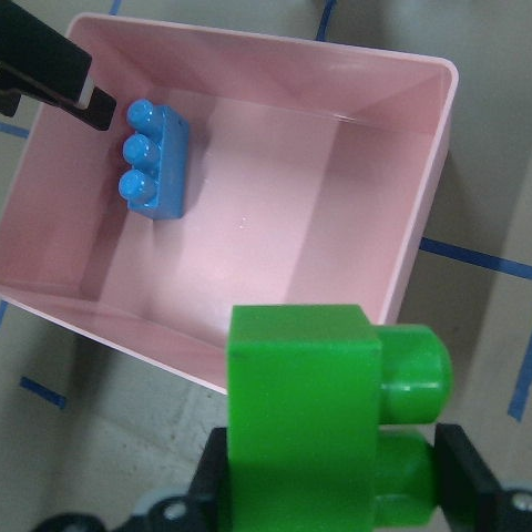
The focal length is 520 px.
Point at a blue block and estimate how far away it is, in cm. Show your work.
Position in the image: (155, 152)
Edge pixels: (150, 217), (157, 105)
Size in pixels = √((157 − 150)² + (217 − 105)²) = 112 px
Real size ≈ 9.8 cm
Depth = focal length × real size / size in pixels = 520 × 9.8 / 112 = 45.5 cm
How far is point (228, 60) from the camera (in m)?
0.411
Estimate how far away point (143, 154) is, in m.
0.438
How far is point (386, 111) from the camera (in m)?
0.402
